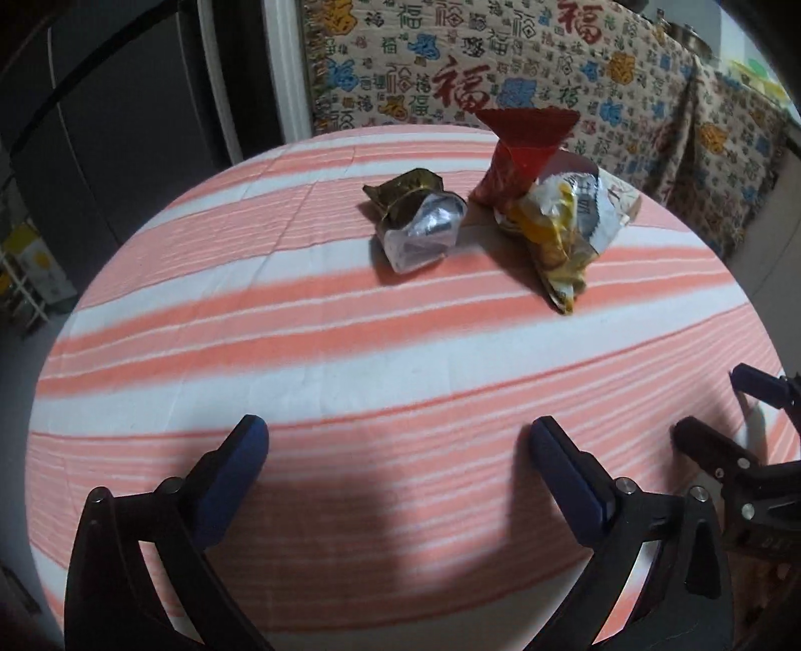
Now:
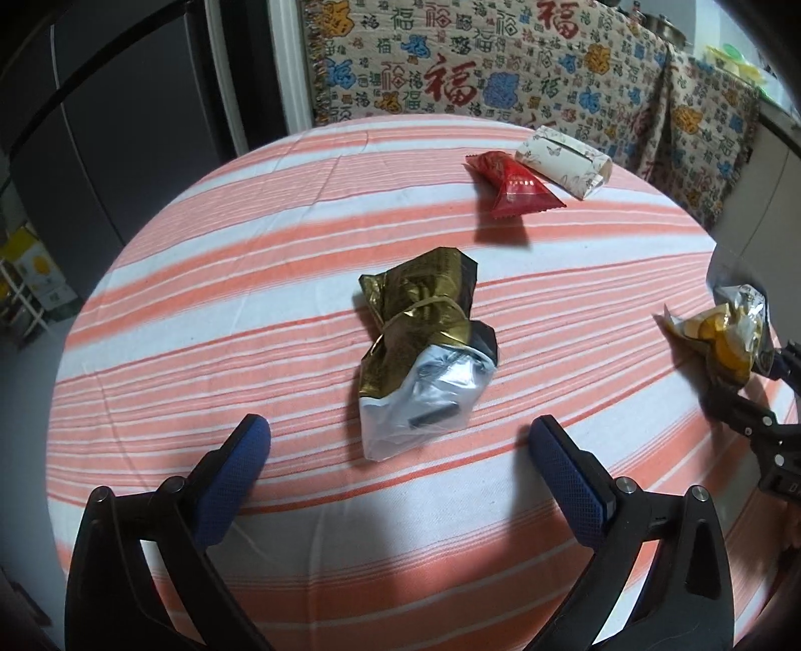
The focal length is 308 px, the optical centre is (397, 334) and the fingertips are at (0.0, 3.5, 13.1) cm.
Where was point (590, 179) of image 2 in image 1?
[618, 222]
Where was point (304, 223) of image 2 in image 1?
[257, 280]
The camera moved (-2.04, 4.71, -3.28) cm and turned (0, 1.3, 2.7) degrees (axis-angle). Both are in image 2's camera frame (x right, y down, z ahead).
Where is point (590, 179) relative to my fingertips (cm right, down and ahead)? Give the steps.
Same point in image 1: (618, 222)
Lens distortion: too large to triangulate
Estimated depth ≈ 19.8 cm
Right of the camera ≈ 16.2 cm
Down from the camera ≈ -13.1 cm
Offset = (right, down, depth) - fingertips = (16.2, -13.1, 19.8) - (0.0, 3.5, 13.1) = (16.2, -16.6, 6.7) cm
Is that point where the fingertips would close? no
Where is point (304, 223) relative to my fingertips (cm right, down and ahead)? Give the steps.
Same point in image 1: (257, 280)
Lens distortion: too large to triangulate
Estimated depth ≈ 18.0 cm
Right of the camera ≈ -5.9 cm
Down from the camera ≈ -7.1 cm
Offset = (right, down, depth) - fingertips = (-5.9, -7.1, 18.0) - (0.0, 3.5, 13.1) = (-5.9, -10.6, 4.9) cm
Is that point where the fingertips would close? no
